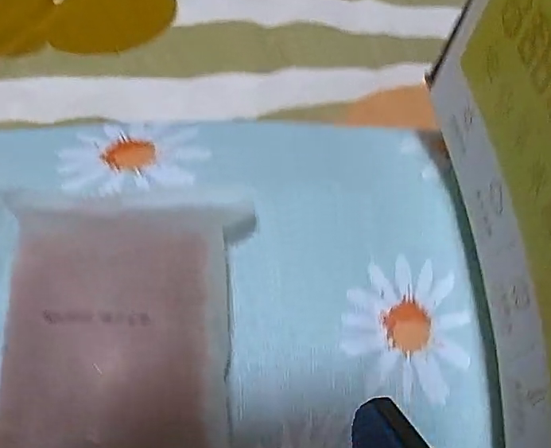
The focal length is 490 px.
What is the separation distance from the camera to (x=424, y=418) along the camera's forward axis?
14.9cm

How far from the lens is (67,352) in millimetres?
117

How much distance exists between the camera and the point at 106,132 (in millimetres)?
194

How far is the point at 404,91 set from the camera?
17.53 inches

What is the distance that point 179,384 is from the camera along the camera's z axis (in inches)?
4.67

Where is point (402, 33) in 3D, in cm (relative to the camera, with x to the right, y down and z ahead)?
(15.4, -21.3, 51.0)

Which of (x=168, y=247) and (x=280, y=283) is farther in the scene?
(x=280, y=283)

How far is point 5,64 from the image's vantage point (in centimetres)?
42.8

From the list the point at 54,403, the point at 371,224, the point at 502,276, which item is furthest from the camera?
the point at 371,224

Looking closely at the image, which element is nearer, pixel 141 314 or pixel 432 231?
pixel 141 314

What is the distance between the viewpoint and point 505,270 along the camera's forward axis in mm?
151

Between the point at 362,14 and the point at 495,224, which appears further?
the point at 362,14

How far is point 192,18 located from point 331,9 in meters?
0.160

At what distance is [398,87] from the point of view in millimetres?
450

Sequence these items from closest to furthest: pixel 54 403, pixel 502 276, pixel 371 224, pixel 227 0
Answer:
pixel 54 403 < pixel 502 276 < pixel 371 224 < pixel 227 0

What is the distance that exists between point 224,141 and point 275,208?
0.040 metres

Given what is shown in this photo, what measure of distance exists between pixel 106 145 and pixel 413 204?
12.6 centimetres

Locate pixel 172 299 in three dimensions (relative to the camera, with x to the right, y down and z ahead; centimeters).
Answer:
(-2.7, 2.0, 12.5)

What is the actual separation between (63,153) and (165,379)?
11.1 centimetres

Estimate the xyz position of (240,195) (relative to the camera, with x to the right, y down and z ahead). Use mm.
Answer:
(-13, -11, 181)

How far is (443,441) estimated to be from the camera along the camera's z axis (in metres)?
0.147

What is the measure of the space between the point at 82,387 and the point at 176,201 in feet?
0.255

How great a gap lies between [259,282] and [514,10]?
0.409 ft
